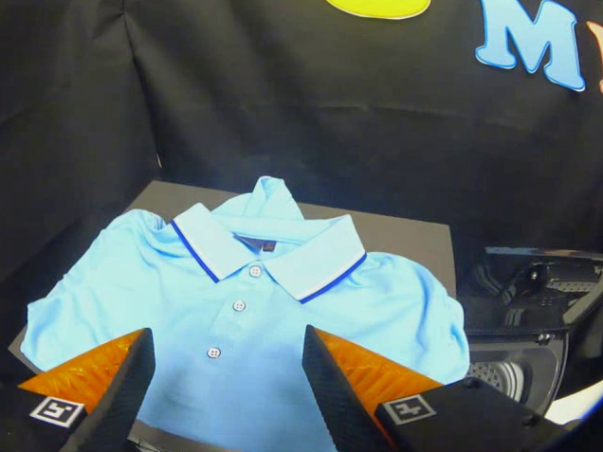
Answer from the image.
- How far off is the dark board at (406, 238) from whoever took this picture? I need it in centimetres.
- Approx. 33.6 centimetres.
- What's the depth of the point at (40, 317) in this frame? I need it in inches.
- Approx. 7.9 inches.
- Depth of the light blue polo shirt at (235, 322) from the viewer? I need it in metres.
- Approx. 0.231 metres.
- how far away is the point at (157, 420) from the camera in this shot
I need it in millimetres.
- Approx. 169 millimetres.
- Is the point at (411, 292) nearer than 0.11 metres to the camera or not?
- No.
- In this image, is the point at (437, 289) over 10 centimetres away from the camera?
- Yes.
